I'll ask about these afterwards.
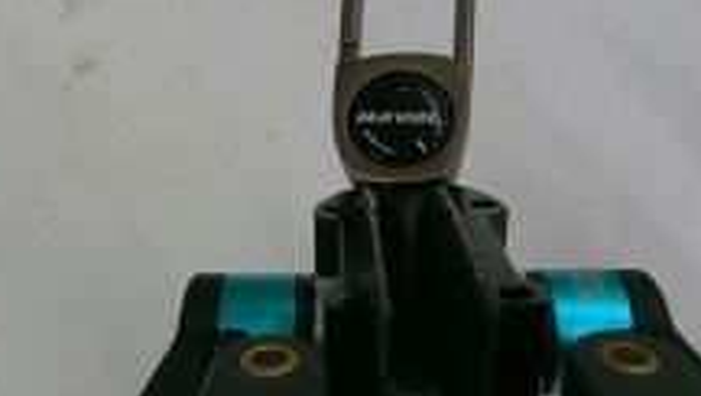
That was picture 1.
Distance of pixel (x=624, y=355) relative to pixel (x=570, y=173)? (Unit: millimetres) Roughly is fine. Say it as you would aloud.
one hundred forty-eight millimetres

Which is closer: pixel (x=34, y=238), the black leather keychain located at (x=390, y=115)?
the black leather keychain located at (x=390, y=115)

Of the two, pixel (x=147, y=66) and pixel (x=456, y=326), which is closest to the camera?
pixel (x=456, y=326)

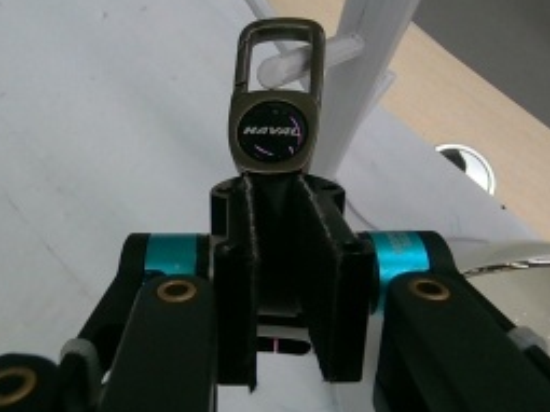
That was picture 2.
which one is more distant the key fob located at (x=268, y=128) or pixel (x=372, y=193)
pixel (x=372, y=193)

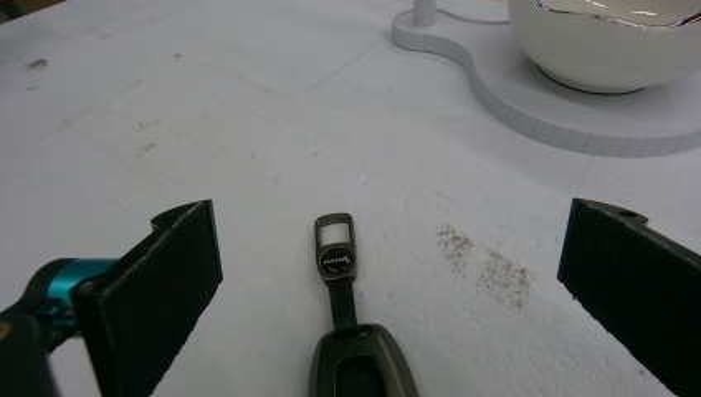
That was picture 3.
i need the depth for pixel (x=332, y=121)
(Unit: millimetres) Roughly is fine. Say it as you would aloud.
two hundred sixty-three millimetres

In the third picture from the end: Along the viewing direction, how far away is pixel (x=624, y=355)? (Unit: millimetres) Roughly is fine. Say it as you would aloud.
seventy-four millimetres

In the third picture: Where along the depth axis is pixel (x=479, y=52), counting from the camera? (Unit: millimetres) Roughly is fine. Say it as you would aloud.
two hundred eighty-four millimetres

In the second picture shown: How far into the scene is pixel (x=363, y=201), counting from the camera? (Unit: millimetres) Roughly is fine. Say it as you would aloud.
three hundred twenty-one millimetres

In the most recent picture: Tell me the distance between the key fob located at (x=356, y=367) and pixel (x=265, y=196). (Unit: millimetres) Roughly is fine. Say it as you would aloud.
one hundred twenty-one millimetres

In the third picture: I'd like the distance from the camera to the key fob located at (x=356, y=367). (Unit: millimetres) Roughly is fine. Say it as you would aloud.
one hundred thirty-four millimetres

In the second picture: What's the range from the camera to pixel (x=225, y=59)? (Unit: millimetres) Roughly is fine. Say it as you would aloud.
three hundred fifty-one millimetres

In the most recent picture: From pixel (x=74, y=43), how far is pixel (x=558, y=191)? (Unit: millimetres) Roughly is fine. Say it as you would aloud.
five hundred nine millimetres

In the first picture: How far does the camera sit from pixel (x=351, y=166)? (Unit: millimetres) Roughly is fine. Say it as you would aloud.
one hundred twenty-three millimetres

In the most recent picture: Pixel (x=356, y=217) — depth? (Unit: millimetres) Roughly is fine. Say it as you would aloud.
two hundred three millimetres

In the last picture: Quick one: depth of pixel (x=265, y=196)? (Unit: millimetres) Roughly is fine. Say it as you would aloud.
two hundred twenty millimetres

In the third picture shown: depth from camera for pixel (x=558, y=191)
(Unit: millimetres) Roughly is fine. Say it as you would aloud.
two hundred two millimetres

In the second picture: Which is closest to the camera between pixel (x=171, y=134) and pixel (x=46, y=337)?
pixel (x=46, y=337)

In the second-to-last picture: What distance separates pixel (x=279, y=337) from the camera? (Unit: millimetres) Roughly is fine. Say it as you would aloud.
one hundred thirteen millimetres

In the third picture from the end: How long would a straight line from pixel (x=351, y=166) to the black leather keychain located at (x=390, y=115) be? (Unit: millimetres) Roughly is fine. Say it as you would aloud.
eleven millimetres

